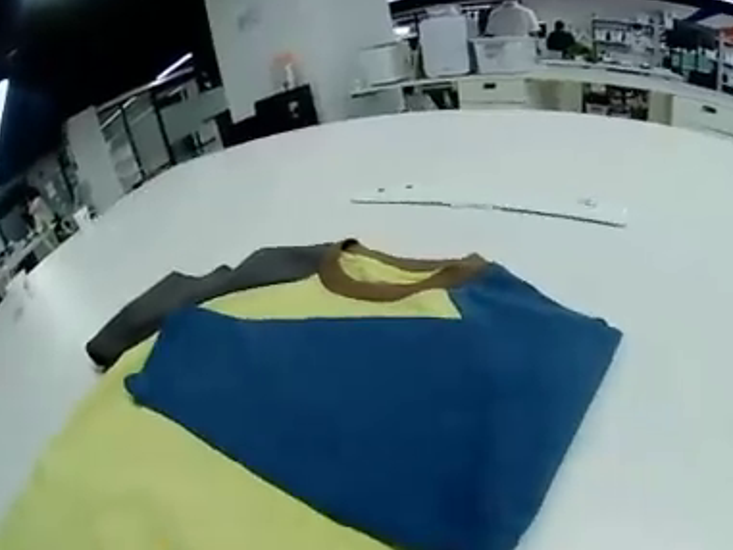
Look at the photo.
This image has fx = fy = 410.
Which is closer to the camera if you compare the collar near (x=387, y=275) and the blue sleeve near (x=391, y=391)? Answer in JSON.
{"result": "blue sleeve"}

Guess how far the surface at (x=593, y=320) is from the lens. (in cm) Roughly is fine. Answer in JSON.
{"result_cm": 20}

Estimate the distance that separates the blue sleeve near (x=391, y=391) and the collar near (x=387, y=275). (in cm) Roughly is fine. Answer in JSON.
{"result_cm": 11}

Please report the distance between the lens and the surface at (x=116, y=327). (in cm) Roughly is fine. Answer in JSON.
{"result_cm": 34}

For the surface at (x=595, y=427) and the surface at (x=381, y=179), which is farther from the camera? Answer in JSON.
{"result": "surface at (x=381, y=179)"}

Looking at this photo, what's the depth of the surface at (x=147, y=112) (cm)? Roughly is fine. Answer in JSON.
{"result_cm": 464}

